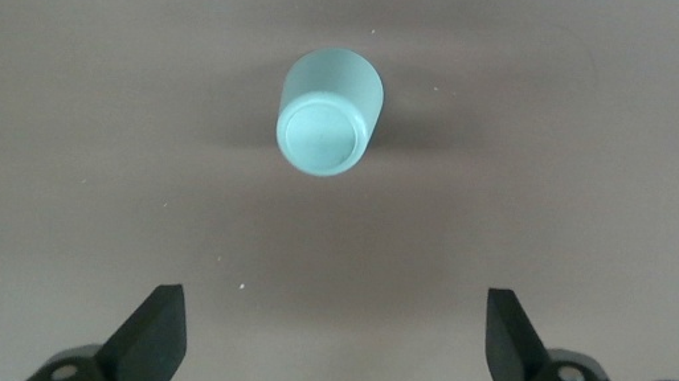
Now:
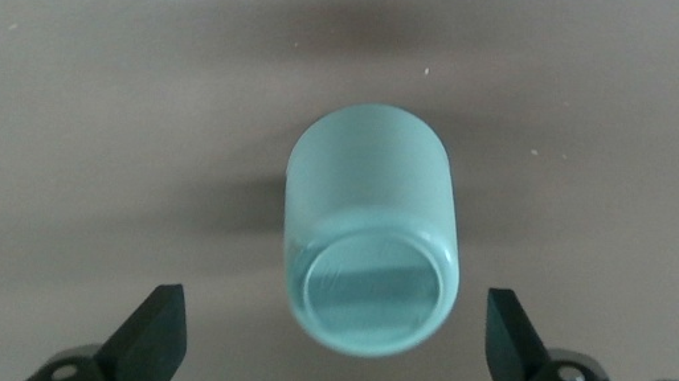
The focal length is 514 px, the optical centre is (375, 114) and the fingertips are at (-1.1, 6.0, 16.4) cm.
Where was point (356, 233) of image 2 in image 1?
[314, 105]
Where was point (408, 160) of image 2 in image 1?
[351, 75]
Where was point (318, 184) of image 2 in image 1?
[299, 84]
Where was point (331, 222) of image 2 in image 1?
[302, 98]
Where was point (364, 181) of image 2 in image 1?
[324, 81]
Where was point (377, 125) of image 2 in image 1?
[339, 58]
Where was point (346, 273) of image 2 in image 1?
[307, 127]
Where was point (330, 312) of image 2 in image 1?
[297, 146]
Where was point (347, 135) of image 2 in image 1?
[320, 62]
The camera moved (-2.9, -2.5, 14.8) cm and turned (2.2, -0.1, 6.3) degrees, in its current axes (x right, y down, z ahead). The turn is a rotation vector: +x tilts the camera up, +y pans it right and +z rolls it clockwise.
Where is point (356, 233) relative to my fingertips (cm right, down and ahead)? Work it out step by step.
In image 1: (314, 105)
Lens distortion: small
Without the rotation = (314, 105) rotated by (-2.2, 0.1, -6.3) degrees = (315, 131)
Parallax in y = 131 - 233 = -102 px
Pixels from centre = 131 - 114 = 17 px
Depth = (focal length · move down - pixels from centre · move ahead) / parallax = (514 · (-2.5) - 17 · 14.8) / (-102) = (-1285 - 251.6) / (-102) = -1536.6 / (-102) = 15.1 cm
Right of the camera = (x - centre x) · depth / focal length = (356 - 375) · 15.1 / 514 = -0.6 cm
Down from the camera = (y - centre y) · depth / focal length = (233 - 114) · 15.1 / 514 = 3.5 cm
Offset = (right, down, depth) - fingertips = (-0.6, 3.5, 15.1) - (-1.1, 6.0, 16.4) = (0.5, -2.5, -1.3) cm
Is that point where the fingertips would close? no
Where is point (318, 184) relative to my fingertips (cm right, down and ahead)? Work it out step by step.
In image 1: (299, 84)
Lens distortion: small
Without the rotation = (299, 84) rotated by (-2.2, 0.1, -6.3) degrees = (298, 112)
Parallax in y = 112 - 184 = -72 px
Pixels from centre = 112 - 114 = -2 px
Depth = (focal length · move down - pixels from centre · move ahead) / parallax = (514 · (-2.5) - (-2) · 14.8) / (-72) = (-1285 - (-29.6)) / (-72) = -1255.4 / (-72) = 17.4 cm
Right of the camera = (x - centre x) · depth / focal length = (318 - 375) · 17.4 / 514 = -1.9 cm
Down from the camera = (y - centre y) · depth / focal length = (184 - 114) · 17.4 / 514 = 2.4 cm
Offset = (right, down, depth) - fingertips = (-1.9, 2.4, 17.4) - (-1.1, 6.0, 16.4) = (-0.8, -3.6, 1.0) cm
Is that point where the fingertips would close? no
